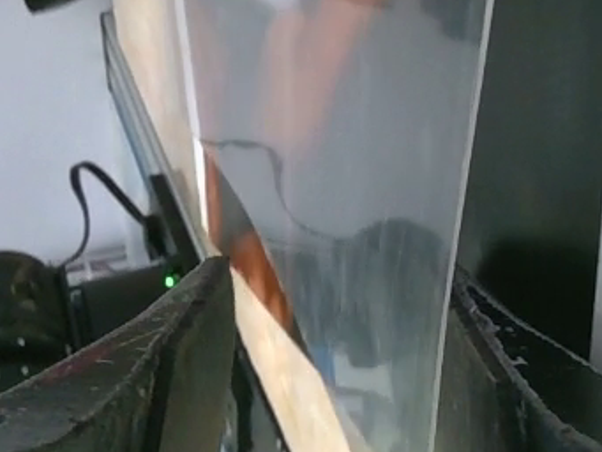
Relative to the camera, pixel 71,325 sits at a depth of 443mm.
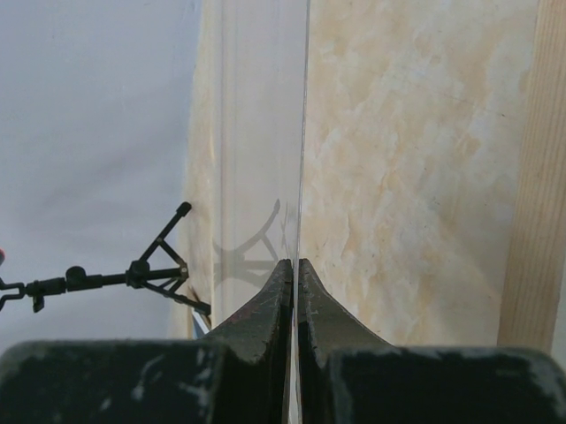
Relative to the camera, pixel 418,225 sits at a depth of 160mm.
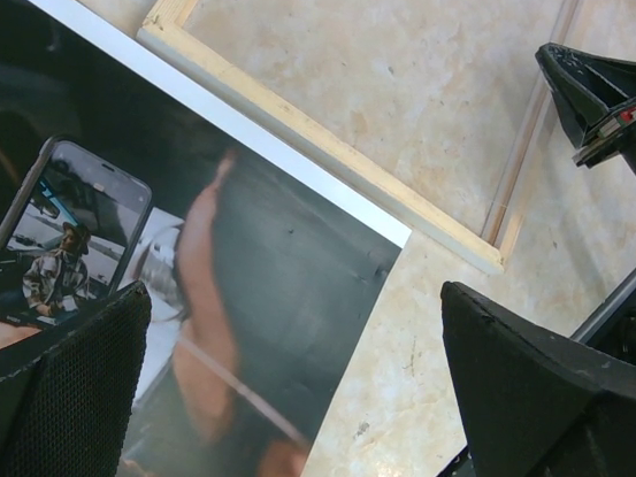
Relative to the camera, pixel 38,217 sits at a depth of 274mm.
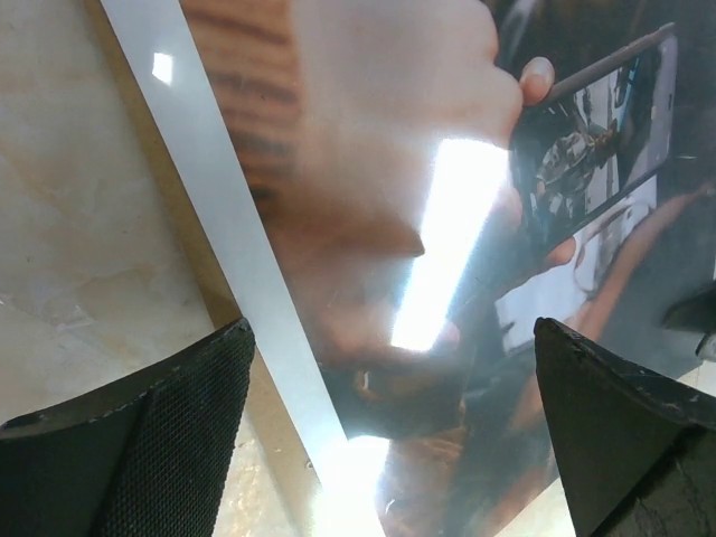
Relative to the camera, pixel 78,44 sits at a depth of 112mm.
